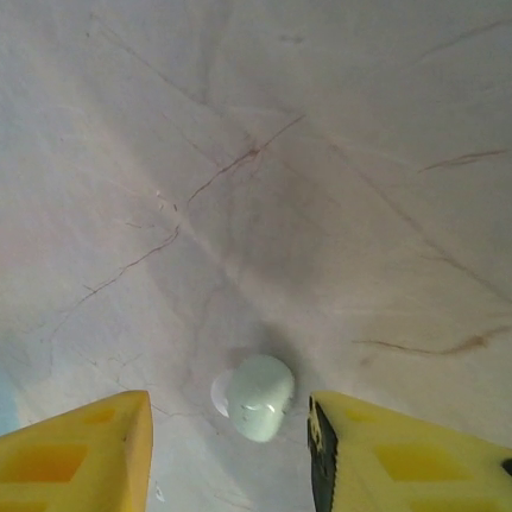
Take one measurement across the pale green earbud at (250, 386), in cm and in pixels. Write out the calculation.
Actual size ≈ 1.6 cm
Edges: (232, 368), (282, 418)
Apparent size = sqrt((282 - 232)^2 + (418 - 368)^2) = 71 px
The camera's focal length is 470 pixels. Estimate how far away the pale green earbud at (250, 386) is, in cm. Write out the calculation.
Depth = focal length * actual size / apparent size = 470 * 1.6 / 71 = 10.6 cm
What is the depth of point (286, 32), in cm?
8.2
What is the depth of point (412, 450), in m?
0.070
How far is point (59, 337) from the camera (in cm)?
20.7
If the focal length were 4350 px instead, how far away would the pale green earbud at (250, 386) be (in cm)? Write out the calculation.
Depth = focal length * actual size / apparent size = 4350 * 1.6 / 71 = 98.0 cm
